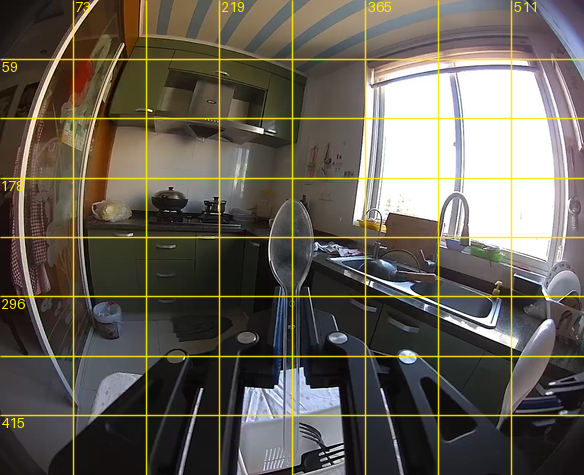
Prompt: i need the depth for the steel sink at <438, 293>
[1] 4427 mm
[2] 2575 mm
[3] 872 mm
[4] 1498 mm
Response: 3

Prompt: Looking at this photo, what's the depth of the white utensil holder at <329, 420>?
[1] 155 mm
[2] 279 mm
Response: 1

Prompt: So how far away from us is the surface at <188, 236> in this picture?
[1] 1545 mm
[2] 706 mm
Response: 1

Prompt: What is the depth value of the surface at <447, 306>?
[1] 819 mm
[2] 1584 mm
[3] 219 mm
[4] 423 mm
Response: 1

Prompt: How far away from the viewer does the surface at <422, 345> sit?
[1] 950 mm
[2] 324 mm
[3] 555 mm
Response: 3

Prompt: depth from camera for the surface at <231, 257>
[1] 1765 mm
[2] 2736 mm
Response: 1

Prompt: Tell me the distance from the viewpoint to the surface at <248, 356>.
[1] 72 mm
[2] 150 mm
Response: 1

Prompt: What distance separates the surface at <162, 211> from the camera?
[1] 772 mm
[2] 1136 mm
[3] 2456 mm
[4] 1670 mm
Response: 4

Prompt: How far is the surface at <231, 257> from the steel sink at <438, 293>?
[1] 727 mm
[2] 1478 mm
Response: 2

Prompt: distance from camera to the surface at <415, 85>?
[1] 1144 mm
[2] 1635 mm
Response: 1

